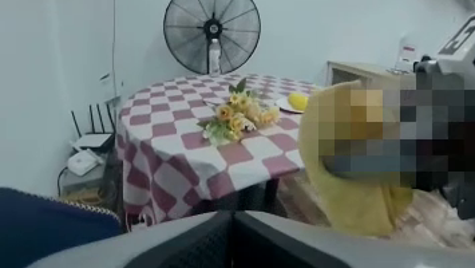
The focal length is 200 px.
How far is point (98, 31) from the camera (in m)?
1.46
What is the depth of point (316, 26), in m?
2.29
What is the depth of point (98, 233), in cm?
31.5
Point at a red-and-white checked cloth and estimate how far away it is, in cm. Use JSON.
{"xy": [171, 169], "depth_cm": 46.9}
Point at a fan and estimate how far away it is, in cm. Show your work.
Position in the image: (210, 10)
Edges: (163, 26), (260, 26)
Span in pixels = 260 − 163 = 97 px
True span ≈ 81.5 cm
Depth = focal length × true span ÷ span in pixels = 200 × 81.5 ÷ 97 = 168.0 cm
